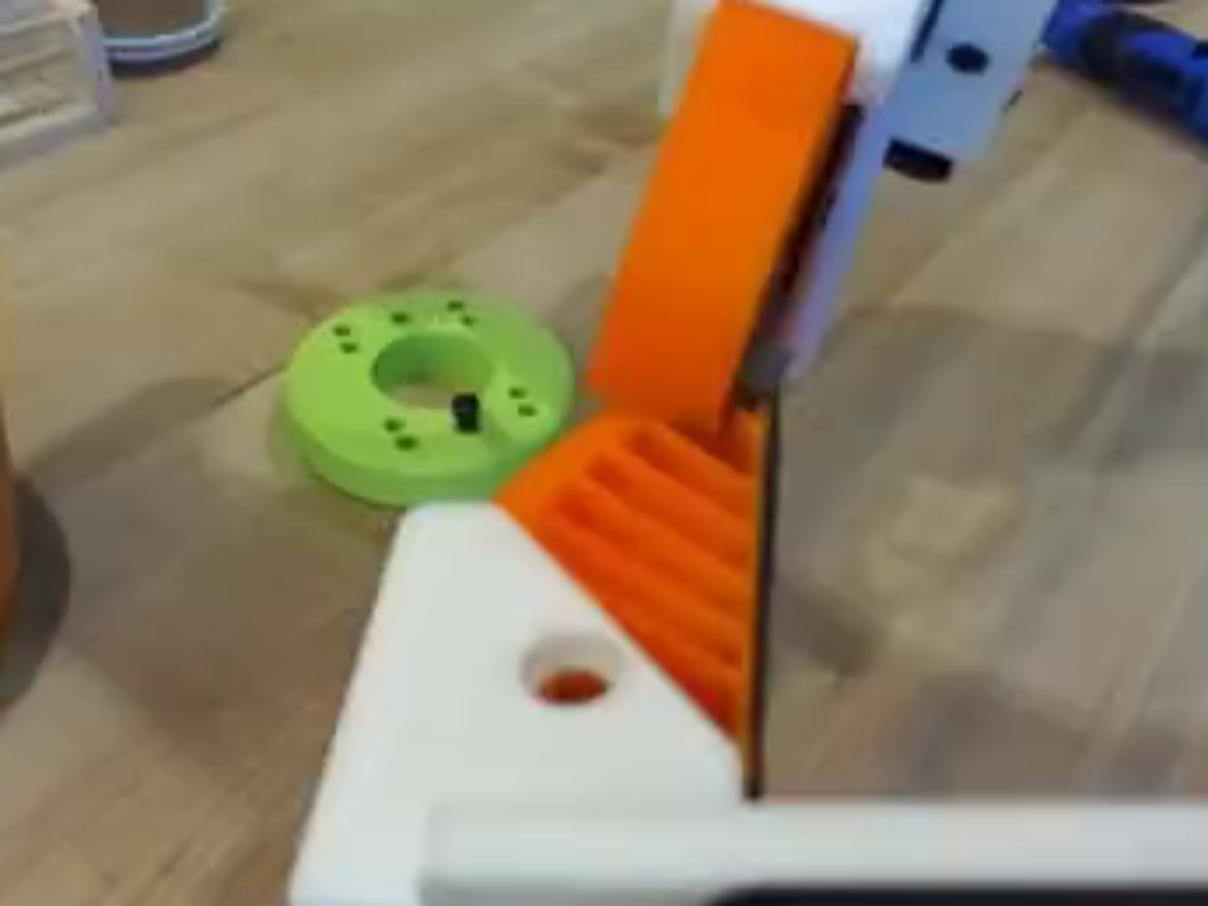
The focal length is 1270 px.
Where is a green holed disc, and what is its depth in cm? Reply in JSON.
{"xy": [428, 379], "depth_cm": 41.9}
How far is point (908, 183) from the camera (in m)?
0.572
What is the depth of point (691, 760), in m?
0.100
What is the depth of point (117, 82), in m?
0.548
